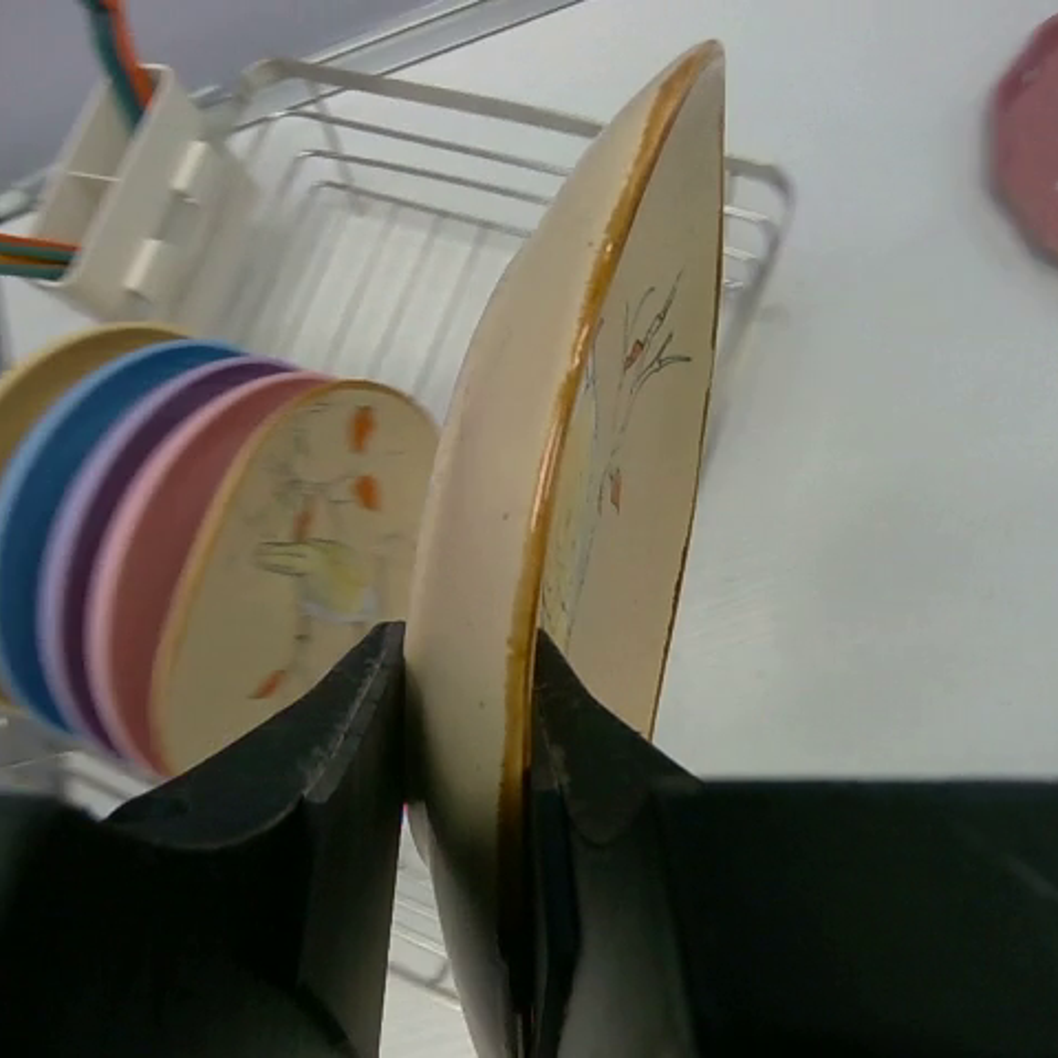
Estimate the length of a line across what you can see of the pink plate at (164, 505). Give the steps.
Actual size ≈ 14.3 cm
Edges: (104, 726), (244, 386)
Size in the image = √((244 - 104)² + (726 - 386)²) = 368 px
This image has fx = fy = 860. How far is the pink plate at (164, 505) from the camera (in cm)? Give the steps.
Distance = focal length · actual size / size in the image = 860 · 14.3 / 368 = 33.4 cm
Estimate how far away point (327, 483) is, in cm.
37.9
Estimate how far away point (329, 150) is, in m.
0.578
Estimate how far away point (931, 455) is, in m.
0.465
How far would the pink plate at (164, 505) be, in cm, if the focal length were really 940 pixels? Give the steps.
Distance = focal length · actual size / size in the image = 940 · 14.3 / 368 = 36.5 cm
